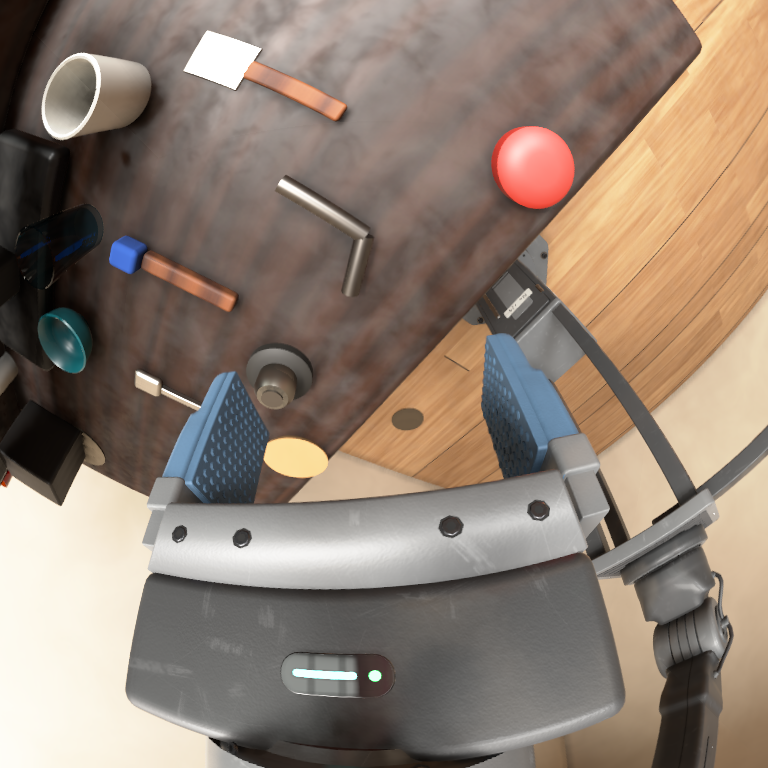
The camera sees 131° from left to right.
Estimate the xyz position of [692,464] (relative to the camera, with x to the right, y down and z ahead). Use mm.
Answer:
(1612, 421, 1186)

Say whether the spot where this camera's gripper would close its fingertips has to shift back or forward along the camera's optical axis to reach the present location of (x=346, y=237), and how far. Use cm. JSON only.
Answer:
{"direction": "forward", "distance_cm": 12.7}

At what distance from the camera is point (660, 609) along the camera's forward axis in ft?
0.788

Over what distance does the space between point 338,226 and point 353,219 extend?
13 millimetres

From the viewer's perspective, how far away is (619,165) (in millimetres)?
724

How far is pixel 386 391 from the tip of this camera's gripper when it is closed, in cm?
24.2

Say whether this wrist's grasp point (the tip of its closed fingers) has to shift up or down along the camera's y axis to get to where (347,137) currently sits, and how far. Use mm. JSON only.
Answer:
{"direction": "up", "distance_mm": 187}

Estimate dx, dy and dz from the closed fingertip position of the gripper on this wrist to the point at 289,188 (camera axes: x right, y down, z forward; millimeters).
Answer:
(-63, -148, 82)

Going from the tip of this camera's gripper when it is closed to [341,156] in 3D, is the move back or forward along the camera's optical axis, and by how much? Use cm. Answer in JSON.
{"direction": "forward", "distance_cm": 8.2}

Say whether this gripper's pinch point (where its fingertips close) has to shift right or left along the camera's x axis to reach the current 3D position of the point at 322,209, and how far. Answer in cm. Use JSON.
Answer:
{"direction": "left", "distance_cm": 3.9}

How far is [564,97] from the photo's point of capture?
17.1 centimetres

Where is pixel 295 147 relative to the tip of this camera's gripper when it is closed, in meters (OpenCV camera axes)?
(-0.060, -0.182, 0.074)

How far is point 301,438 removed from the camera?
415 mm

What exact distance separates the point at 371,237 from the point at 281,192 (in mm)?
80

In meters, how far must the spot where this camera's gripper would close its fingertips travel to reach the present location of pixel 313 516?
0.072

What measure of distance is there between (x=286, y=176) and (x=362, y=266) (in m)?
0.096

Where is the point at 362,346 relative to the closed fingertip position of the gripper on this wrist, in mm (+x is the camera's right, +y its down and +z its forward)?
(-14, -40, 200)

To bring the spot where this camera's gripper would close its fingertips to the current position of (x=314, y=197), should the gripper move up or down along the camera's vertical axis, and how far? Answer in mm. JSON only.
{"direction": "up", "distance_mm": 143}

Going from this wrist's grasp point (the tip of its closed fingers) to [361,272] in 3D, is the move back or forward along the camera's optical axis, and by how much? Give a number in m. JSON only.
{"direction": "forward", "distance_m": 0.134}

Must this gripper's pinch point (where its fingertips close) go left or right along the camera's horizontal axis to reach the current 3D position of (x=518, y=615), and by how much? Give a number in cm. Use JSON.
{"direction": "right", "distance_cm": 3.0}
